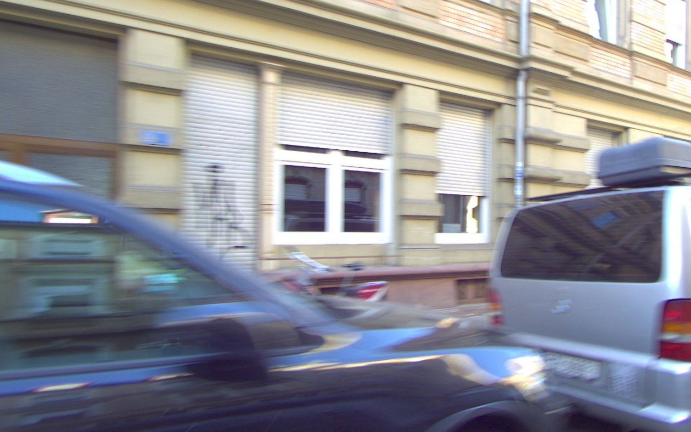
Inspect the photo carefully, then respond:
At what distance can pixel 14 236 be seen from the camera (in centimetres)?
127

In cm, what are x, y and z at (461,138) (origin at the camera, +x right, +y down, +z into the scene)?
(203, -130, 775)

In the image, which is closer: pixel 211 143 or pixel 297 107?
pixel 211 143

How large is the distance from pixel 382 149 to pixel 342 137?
696 millimetres

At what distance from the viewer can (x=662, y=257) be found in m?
2.60

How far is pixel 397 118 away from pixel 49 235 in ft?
19.7

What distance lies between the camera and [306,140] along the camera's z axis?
6.48 meters

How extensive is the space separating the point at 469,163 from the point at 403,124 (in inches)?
66.7

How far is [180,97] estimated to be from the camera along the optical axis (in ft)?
18.4

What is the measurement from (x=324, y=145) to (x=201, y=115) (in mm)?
1686

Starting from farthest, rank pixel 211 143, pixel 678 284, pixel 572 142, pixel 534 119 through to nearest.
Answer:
pixel 572 142 > pixel 534 119 > pixel 211 143 > pixel 678 284

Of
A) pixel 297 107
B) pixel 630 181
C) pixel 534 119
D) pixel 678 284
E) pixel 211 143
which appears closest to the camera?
pixel 678 284

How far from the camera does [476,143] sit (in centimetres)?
784

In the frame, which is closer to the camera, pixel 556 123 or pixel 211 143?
pixel 211 143

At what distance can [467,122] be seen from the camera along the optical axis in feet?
25.6

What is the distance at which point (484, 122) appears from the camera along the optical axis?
7961mm

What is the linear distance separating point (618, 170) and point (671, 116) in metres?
8.97

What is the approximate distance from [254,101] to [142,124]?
149 centimetres

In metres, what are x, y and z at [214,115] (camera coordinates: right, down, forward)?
(-1.65, -1.23, 5.95)

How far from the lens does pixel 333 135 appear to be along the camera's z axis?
6.64 metres

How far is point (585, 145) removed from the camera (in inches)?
335

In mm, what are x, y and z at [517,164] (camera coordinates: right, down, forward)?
(3011, -865, 7692)

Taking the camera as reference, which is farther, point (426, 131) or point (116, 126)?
point (426, 131)
